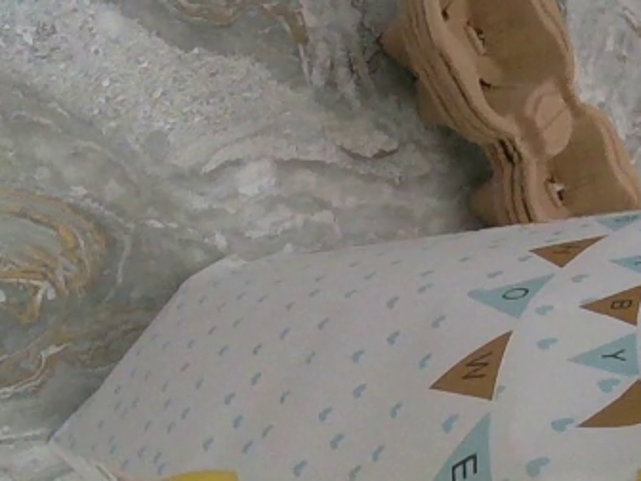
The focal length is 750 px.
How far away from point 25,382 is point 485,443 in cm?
22.0

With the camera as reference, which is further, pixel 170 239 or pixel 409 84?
pixel 409 84

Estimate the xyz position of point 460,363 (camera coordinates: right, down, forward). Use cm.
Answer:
(3.0, 2.6, 15.7)

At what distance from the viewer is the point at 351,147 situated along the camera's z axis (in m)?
0.403

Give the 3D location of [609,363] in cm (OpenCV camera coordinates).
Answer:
(5.1, 2.2, 12.6)

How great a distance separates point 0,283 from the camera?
0.300m

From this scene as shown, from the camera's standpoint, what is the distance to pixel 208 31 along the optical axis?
0.362m

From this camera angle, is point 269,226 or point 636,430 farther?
point 269,226

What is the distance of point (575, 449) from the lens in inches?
4.56

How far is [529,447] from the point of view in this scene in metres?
0.122

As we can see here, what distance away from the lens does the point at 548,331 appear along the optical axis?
0.146 metres

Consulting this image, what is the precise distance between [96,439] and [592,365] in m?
0.209

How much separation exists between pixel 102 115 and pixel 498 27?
0.232m

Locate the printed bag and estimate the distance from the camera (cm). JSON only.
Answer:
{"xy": [434, 363], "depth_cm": 16.5}

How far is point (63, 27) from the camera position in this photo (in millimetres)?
325

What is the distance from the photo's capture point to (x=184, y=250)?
13.52 inches

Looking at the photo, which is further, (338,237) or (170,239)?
(338,237)

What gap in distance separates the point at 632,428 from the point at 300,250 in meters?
0.273
